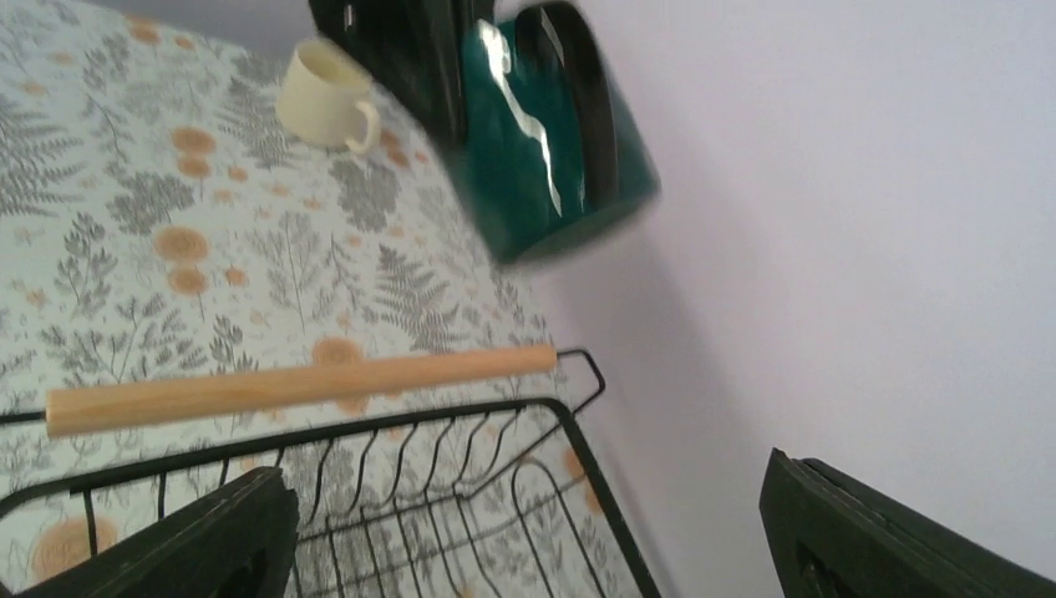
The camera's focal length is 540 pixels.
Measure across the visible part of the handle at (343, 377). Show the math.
Real size ≈ 24.5 cm
Edge pixels: (46, 414), (554, 351)
Size in the image = sqrt((554 - 46)^2 + (414 - 351)^2) = 512 px
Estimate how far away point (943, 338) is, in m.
0.338
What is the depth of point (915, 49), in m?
0.359
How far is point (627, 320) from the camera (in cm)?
56.2
